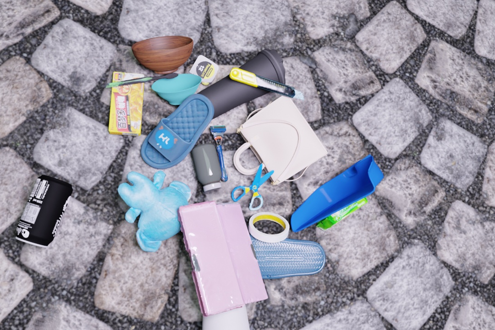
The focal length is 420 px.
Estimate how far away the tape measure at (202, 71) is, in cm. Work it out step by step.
Edges: (193, 64), (214, 77)
Actual size parallel to the image plane ≈ 6.4 cm
Size in the image = √((214 − 193)² + (77 − 64)²) = 25 px
Depth = focal length × actual size ÷ size in the image = 420 × 6.4 ÷ 25 = 107.5 cm
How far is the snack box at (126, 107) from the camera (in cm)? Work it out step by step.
Edges: (128, 73), (124, 134)
Actual size parallel to the image plane ≈ 15.0 cm
Size in the image = √((128 − 124)² + (134 − 73)²) = 61 px
Depth = focal length × actual size ÷ size in the image = 420 × 15.0 ÷ 61 = 103.3 cm
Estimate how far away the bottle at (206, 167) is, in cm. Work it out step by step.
Edges: (202, 144), (213, 189)
Actual size parallel to the image plane ≈ 11.1 cm
Size in the image = √((213 − 202)² + (189 − 144)²) = 46 px
Depth = focal length × actual size ÷ size in the image = 420 × 11.1 ÷ 46 = 101.3 cm
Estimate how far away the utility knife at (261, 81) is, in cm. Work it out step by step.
Edges: (230, 72), (303, 96)
Actual size parallel to the image plane ≈ 18.0 cm
Size in the image = √((303 − 230)² + (96 − 72)²) = 77 px
Depth = focal length × actual size ÷ size in the image = 420 × 18.0 ÷ 77 = 98.2 cm
